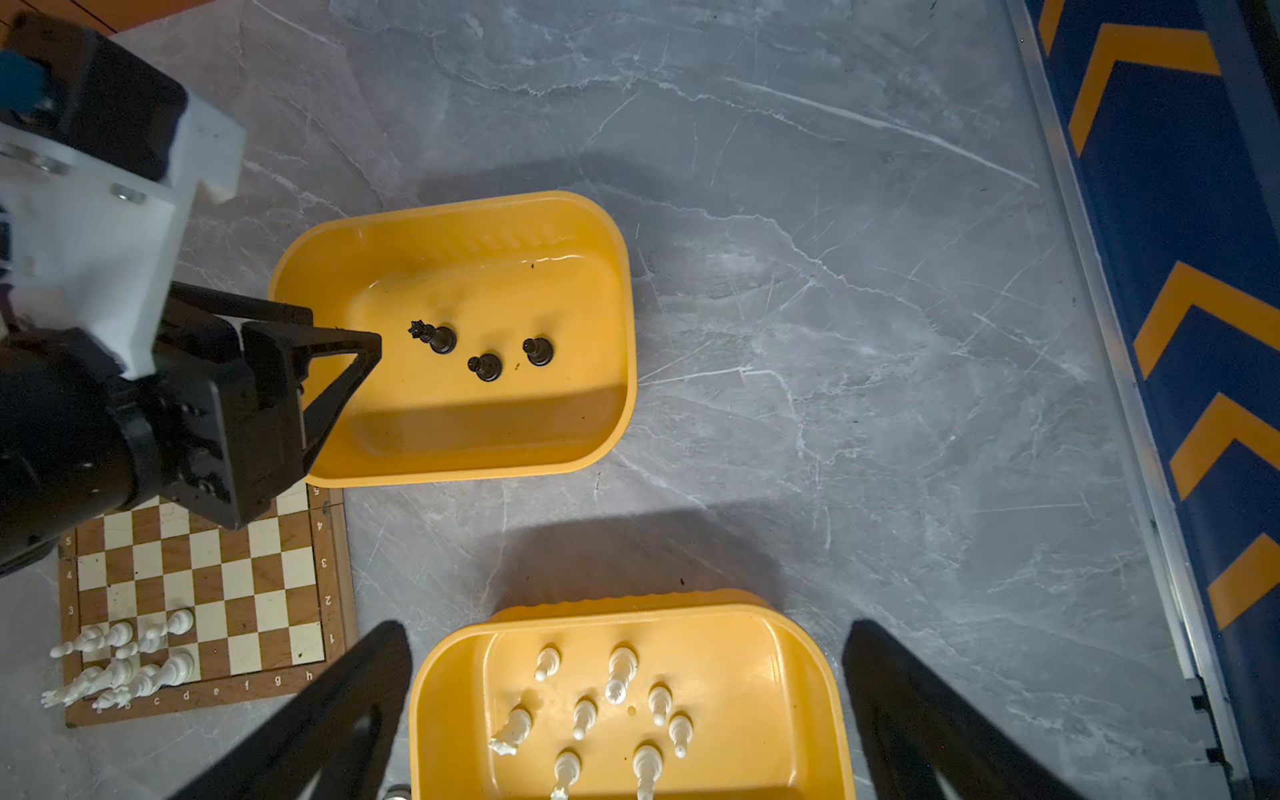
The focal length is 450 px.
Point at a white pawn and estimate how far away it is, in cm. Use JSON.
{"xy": [624, 662], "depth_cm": 30.2}
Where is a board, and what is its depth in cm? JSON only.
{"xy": [260, 579], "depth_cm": 33.7}
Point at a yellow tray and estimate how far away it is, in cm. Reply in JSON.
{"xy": [513, 271], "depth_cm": 34.6}
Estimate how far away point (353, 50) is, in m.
0.387
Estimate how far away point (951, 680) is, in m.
0.289
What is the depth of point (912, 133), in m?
0.322
